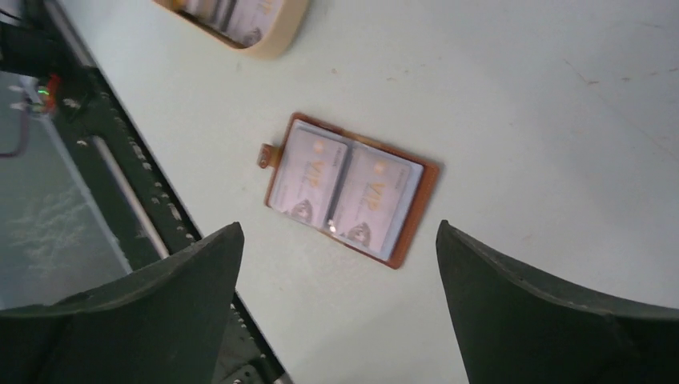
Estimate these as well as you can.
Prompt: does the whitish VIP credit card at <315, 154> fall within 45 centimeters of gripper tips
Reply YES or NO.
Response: YES

